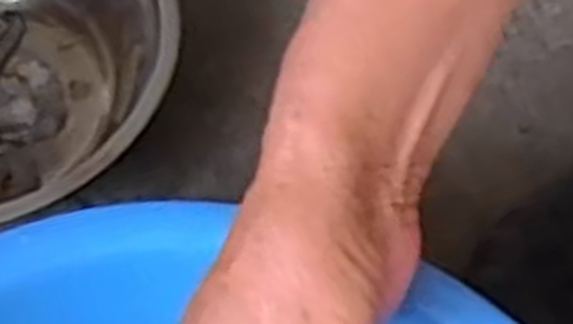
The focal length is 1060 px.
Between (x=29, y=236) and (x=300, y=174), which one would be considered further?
(x=29, y=236)

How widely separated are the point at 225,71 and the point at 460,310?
0.791 feet

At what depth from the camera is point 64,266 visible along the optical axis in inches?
15.57

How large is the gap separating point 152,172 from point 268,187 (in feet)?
0.830

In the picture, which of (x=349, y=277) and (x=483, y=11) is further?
(x=483, y=11)

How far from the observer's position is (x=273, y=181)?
0.299m

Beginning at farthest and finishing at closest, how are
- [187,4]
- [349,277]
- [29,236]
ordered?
[187,4] > [29,236] > [349,277]

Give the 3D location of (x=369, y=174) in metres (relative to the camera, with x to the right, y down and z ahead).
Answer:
(0.023, 0.004, 0.304)

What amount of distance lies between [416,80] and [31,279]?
16.8 cm

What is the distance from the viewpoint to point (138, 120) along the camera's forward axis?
47.5 centimetres

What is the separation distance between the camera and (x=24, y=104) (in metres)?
0.538

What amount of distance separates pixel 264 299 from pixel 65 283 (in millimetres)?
138

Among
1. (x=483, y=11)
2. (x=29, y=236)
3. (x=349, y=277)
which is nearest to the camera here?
(x=349, y=277)

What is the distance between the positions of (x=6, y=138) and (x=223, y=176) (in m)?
0.114

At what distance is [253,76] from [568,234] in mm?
188

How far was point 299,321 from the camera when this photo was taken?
0.284m

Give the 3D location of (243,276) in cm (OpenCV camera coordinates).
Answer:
(-1.2, 3.1, 29.0)

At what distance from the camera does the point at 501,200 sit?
0.529 metres

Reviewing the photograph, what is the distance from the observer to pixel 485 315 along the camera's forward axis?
38.6cm

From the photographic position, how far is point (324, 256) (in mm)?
289

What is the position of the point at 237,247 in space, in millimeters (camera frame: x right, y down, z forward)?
(-14, 24, 296)

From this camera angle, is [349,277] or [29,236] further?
[29,236]

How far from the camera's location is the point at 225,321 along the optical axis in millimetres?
291
